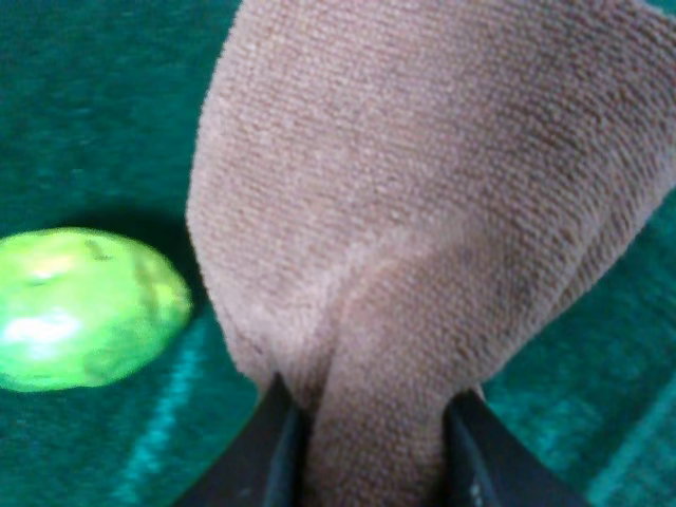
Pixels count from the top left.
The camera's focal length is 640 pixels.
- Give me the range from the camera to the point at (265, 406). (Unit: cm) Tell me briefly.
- About 10.9 cm from the camera.
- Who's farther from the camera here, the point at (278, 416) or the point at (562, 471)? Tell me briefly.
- The point at (562, 471), by depth.
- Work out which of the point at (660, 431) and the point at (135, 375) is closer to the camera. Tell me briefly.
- The closer one is the point at (135, 375).
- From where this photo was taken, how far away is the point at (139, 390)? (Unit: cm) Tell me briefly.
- The depth is 28.7 cm.
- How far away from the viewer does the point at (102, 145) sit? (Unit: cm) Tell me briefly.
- Looks like 28.7 cm.
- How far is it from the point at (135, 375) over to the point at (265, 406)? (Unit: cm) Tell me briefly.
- It's about 19.6 cm.
